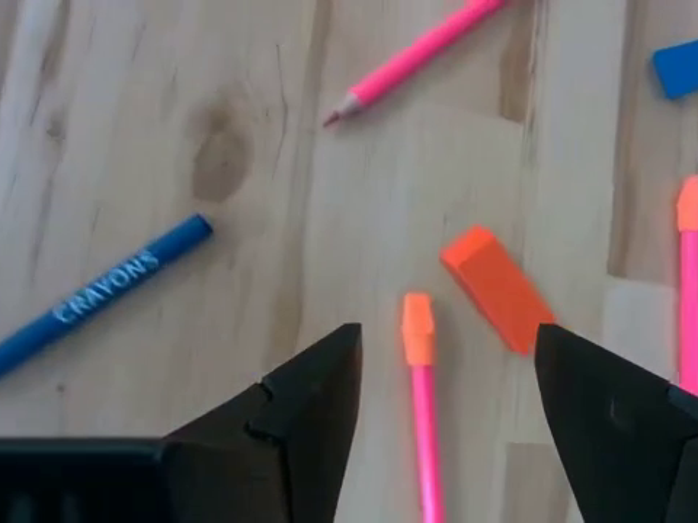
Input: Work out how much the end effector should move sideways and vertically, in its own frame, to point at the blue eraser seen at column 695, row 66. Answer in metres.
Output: Right 0.117m, up 0.068m.
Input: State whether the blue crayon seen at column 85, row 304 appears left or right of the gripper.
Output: Left.
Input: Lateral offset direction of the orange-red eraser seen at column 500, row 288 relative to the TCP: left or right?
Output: Right.
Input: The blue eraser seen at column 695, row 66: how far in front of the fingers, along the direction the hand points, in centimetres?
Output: About 13.4cm.
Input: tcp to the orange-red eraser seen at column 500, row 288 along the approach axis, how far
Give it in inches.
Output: About 2.7in.
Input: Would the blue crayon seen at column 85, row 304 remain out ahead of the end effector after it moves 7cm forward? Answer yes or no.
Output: No.
